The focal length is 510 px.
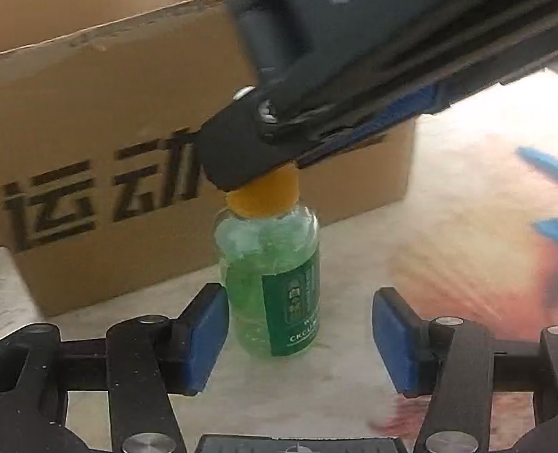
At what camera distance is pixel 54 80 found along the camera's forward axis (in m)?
0.13

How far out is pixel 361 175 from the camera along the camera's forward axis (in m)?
0.21

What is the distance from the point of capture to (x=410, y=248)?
0.21m

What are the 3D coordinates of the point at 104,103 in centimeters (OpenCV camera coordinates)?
(-5.3, -3.6, 14.5)

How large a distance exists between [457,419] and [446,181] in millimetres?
193

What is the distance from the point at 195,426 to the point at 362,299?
8.0cm

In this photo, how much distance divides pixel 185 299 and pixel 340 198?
77 mm

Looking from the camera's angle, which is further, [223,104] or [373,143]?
[373,143]

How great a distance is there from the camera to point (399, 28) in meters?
0.04

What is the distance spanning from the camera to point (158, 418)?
0.07m

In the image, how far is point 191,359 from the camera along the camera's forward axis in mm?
103

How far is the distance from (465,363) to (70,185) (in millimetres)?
131

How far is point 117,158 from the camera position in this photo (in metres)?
0.16

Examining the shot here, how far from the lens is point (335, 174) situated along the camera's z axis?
0.678 ft

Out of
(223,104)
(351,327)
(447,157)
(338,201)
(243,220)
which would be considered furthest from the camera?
(447,157)

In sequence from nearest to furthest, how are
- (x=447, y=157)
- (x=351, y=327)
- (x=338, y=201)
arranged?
(x=351, y=327)
(x=338, y=201)
(x=447, y=157)

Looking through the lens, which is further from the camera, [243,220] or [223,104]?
[223,104]

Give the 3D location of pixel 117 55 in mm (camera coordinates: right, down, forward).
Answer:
(-47, -48, 137)

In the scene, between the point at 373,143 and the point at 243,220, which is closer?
the point at 243,220

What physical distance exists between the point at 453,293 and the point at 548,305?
41mm

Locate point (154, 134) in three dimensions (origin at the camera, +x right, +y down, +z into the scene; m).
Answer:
(-0.040, -0.029, 0.160)

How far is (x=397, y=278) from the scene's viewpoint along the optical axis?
0.20m

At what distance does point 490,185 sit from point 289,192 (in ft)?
0.50
